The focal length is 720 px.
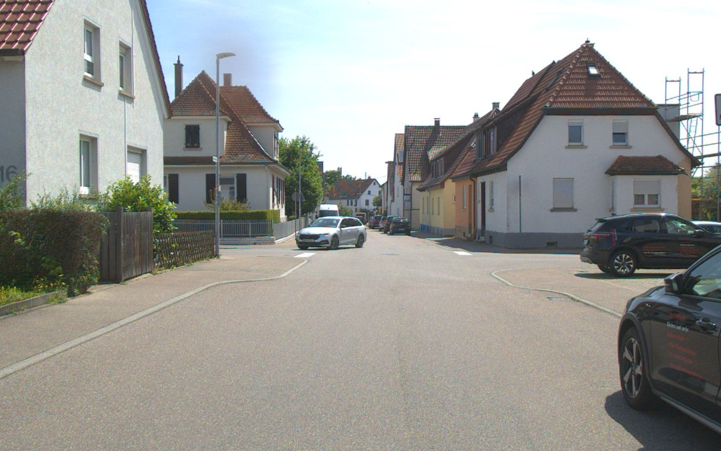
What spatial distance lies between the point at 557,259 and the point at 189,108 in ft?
82.7

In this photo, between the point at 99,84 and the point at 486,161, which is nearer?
the point at 99,84

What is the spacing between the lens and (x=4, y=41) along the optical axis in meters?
14.5

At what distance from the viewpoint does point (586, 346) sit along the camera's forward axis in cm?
899

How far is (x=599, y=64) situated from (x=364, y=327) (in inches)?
1119

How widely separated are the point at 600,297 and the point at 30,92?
12.2 m

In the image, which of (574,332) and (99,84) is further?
(99,84)

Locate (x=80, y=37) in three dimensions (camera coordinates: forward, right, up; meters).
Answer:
(17.07, -6.66, 4.28)

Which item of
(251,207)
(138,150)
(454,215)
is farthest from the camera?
(454,215)

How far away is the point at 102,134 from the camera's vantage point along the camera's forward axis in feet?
60.3

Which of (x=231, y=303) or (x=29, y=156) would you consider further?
(x=29, y=156)

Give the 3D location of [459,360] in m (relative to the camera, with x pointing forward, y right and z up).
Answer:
(7.81, 1.07, -1.39)

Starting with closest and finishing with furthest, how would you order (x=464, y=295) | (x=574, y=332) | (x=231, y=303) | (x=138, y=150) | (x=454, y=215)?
(x=574, y=332), (x=231, y=303), (x=464, y=295), (x=138, y=150), (x=454, y=215)

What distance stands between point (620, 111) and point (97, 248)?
27.1 meters

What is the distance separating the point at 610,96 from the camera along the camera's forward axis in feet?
110

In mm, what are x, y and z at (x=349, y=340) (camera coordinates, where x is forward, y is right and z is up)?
(8948, -137, -1363)

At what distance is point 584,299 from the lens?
1417cm

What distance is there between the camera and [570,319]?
443 inches

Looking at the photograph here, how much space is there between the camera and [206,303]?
1270cm

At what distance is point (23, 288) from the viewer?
12.0 meters

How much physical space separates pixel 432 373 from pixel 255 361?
6.21 feet

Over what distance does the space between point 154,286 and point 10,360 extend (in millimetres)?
7208

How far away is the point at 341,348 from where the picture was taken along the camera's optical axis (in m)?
8.39
